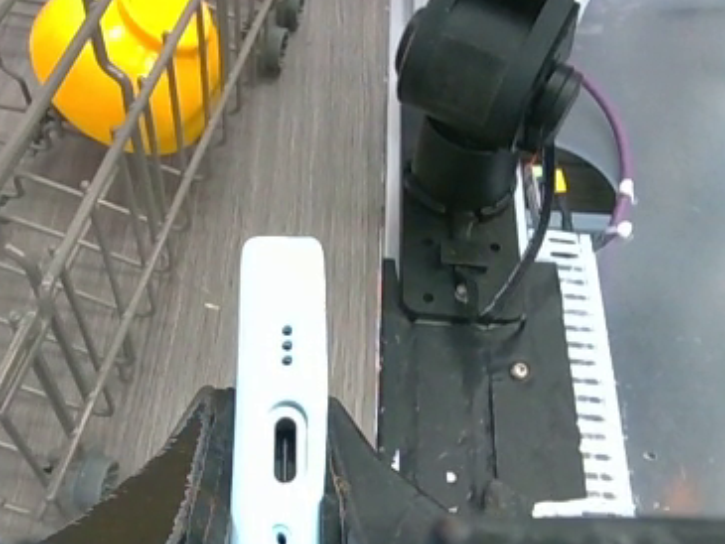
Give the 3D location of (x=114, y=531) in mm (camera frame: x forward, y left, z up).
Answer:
(79, 26, -27)

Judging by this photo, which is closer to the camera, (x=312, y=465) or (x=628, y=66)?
(x=312, y=465)

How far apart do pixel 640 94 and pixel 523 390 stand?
0.870ft

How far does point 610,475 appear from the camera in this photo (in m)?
0.403

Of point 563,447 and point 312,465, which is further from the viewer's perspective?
point 563,447

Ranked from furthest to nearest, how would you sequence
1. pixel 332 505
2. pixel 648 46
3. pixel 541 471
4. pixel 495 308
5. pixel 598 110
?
1. pixel 648 46
2. pixel 598 110
3. pixel 495 308
4. pixel 541 471
5. pixel 332 505

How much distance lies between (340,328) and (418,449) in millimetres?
82

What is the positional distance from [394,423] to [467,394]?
44 millimetres

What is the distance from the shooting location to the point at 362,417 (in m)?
0.408

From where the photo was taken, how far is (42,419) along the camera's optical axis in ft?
1.264

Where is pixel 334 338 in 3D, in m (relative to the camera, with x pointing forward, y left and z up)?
(0.436, 0.016, -0.037)

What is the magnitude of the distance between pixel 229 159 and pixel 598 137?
0.815ft

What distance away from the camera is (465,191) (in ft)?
1.497

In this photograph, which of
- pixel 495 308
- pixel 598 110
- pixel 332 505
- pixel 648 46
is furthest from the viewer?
pixel 648 46

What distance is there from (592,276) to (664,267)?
4.6cm

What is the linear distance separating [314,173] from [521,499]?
0.781ft

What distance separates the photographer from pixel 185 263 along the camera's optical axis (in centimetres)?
45.5

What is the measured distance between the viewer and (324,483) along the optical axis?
0.318 feet

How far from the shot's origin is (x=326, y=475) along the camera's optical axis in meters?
0.099

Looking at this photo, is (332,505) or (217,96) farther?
(217,96)

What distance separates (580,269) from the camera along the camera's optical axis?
1.572ft

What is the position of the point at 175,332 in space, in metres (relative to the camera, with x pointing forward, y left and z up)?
(0.426, 0.104, -0.034)

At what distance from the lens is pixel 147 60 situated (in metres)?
0.397
